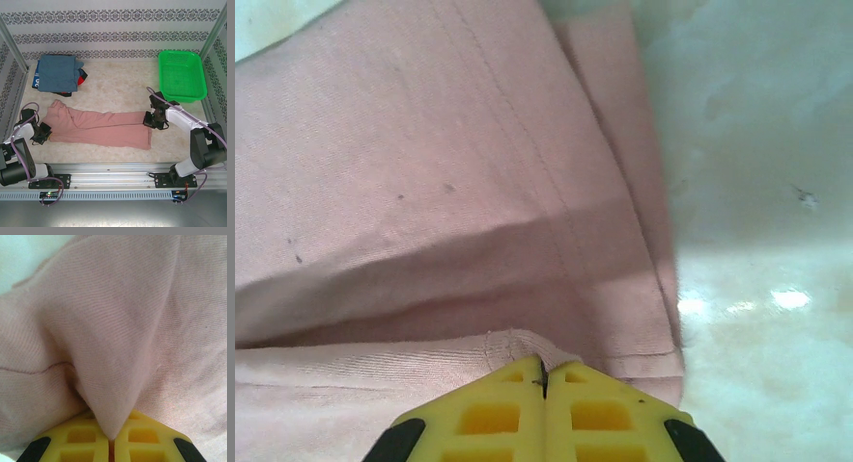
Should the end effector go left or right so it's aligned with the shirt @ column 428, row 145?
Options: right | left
left
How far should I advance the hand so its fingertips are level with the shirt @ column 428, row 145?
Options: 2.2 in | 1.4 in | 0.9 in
2.2 in
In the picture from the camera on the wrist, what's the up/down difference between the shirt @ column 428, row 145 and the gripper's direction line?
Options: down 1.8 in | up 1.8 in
up 1.8 in
